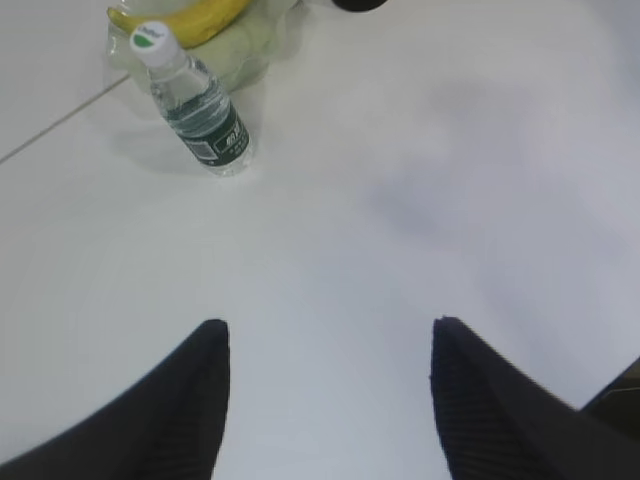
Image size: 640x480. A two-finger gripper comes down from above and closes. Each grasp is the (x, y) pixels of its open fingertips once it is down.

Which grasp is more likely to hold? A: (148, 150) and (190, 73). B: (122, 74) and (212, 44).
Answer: B

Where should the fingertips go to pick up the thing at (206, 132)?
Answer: [[124, 77], [212, 59]]

